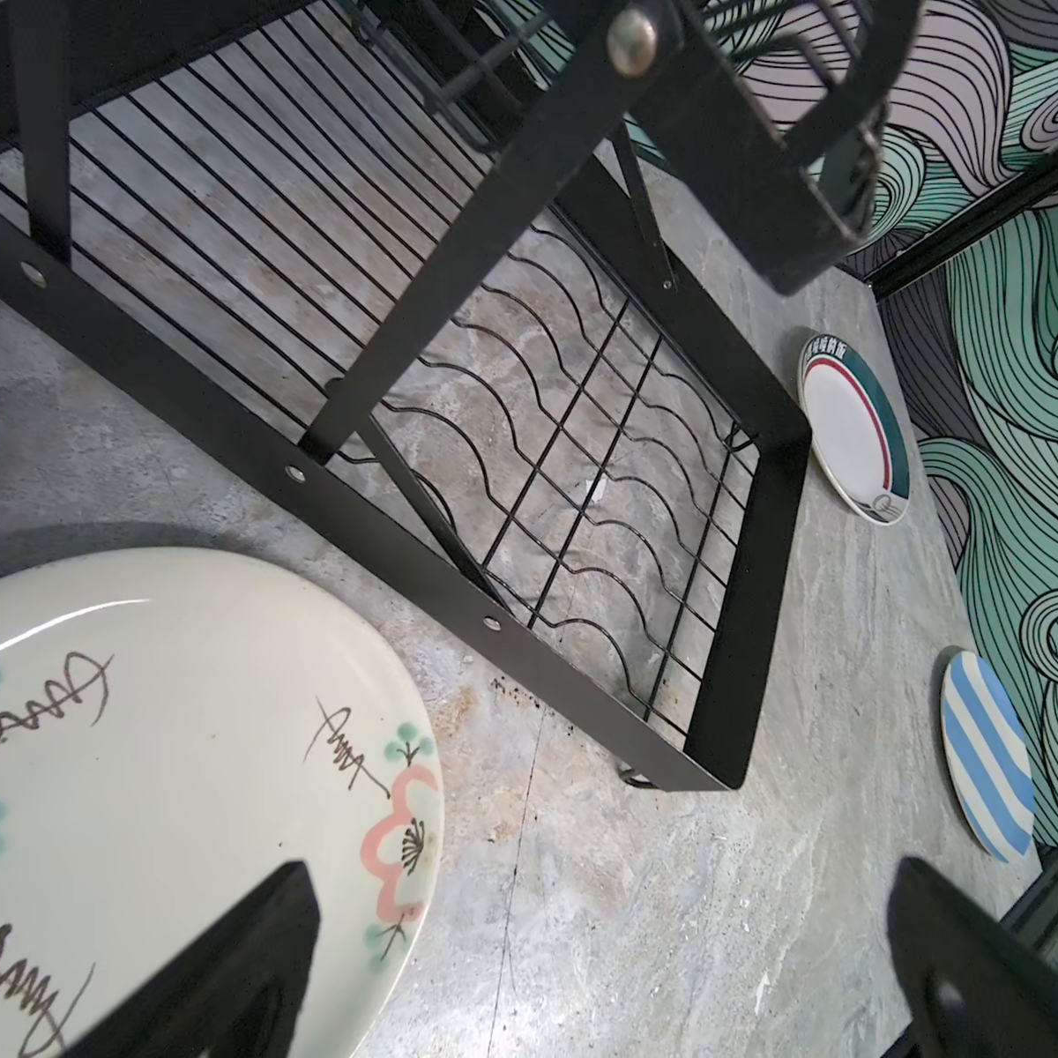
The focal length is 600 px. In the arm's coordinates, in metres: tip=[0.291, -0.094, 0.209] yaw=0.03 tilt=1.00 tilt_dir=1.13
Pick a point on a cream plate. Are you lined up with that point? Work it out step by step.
Cream plate: pixel (87, 779)
Going straight down, the gripper lands at: (314, 837)
Offset right in the image: about -0.077 m
Offset up in the image: about 0.019 m
Image right, in the arm's axes = (cos(yaw), sin(yaw)) = (cos(0.03), sin(0.03)) = (1.000, 0.030)
Image up, in the arm's axes = (-sin(yaw), cos(yaw)) = (-0.030, 1.000)
Move = offset right * image right + offset up * image up = -0.077 * (1.000, 0.030) + 0.019 * (-0.030, 1.000) = (-0.078, 0.017) m
New position = tip + move = (0.291, -0.094) + (-0.078, 0.017) = (0.213, -0.077) m
Length of the move = sqrt((-0.078)^2 + 0.017^2) = 0.080 m
Lined up (within 0.02 m)? 0.080 >= 0.02, so no
